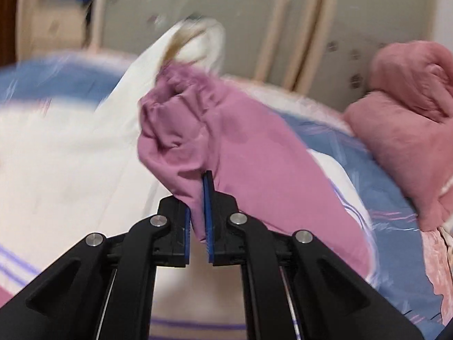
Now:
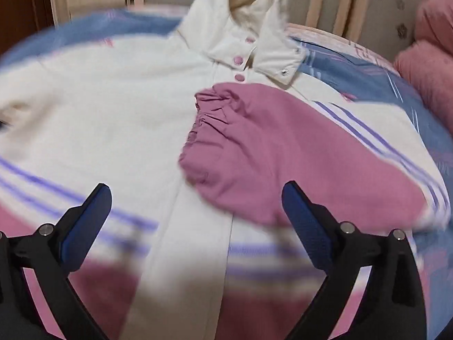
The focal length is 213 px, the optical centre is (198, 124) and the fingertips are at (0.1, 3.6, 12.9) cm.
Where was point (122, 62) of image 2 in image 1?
[54, 133]
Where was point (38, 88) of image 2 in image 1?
out of view
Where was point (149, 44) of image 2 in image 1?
[78, 117]
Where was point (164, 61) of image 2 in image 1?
[89, 136]
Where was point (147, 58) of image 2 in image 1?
[73, 133]
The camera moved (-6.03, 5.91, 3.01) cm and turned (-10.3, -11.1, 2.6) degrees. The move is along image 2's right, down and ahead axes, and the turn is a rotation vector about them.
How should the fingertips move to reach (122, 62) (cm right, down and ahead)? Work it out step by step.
Match in image 1: (54, 133)
Lens distortion: too large to triangulate
Depth by eye ≈ 27.7 cm
Right of the camera ≈ -10.7 cm
Down from the camera ≈ -8.7 cm
From the fingertips = (right, down, depth) - fingertips = (-10.7, -8.7, 27.7) - (0.1, 3.6, 12.9) = (-10.8, -12.3, 14.8) cm
Between the fingers? no
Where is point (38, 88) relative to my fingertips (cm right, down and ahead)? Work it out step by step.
Match in image 1: out of view, so can't triangulate
Depth by eye ≈ 19.9 cm
Right of the camera ≈ -19.2 cm
Down from the camera ≈ -4.3 cm
From the fingertips = (right, down, depth) - fingertips = (-19.2, -4.3, 19.9) - (0.1, 3.6, 12.9) = (-19.3, -7.9, 7.0) cm
Between the fingers? no
